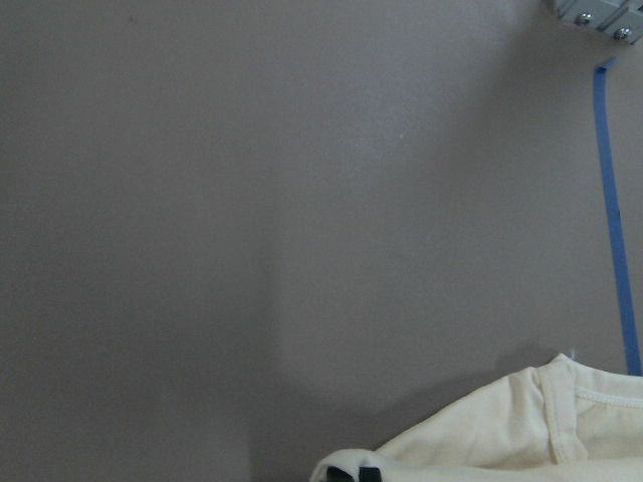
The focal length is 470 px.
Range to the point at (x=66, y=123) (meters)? 0.200
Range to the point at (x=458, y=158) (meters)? 0.255
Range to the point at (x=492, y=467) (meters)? 0.205
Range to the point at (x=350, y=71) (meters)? 0.252
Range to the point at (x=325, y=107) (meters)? 0.240
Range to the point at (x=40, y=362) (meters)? 0.171
